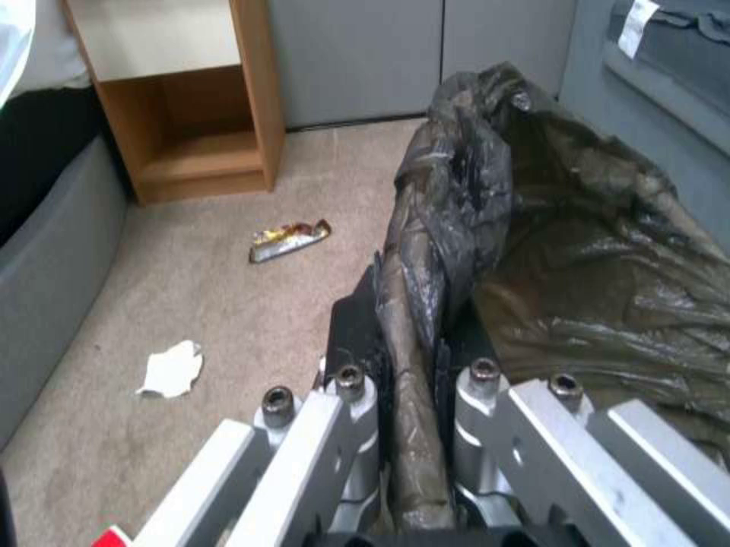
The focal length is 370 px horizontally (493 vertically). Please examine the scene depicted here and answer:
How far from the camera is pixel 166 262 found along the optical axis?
0.92 metres

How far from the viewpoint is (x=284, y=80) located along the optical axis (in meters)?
1.23

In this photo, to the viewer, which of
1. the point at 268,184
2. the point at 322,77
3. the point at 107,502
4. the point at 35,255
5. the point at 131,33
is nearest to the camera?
the point at 107,502

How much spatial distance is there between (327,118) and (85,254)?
79.2 cm

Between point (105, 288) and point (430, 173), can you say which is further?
point (105, 288)

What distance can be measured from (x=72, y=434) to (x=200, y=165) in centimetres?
62.5

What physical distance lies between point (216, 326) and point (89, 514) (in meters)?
0.31

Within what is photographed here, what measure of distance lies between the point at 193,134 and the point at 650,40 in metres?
1.25

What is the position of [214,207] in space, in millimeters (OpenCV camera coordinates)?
(-428, -156, 1059)

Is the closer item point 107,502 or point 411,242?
point 411,242

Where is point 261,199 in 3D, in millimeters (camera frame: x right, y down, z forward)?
(-295, -173, 1066)

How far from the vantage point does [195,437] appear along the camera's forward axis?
0.62 meters

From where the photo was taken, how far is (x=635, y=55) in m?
0.86

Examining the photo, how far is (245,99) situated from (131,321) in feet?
2.24

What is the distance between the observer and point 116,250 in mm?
956

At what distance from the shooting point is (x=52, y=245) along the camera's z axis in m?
0.73

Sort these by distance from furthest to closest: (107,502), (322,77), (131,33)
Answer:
(322,77), (131,33), (107,502)

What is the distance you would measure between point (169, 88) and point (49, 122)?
470 millimetres

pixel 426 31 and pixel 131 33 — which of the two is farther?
pixel 426 31

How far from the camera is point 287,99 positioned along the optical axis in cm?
126.7

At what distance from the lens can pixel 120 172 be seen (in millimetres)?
1037

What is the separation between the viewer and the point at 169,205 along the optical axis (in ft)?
3.54

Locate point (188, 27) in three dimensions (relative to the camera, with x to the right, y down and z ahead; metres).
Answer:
(-0.401, -0.432, 0.839)
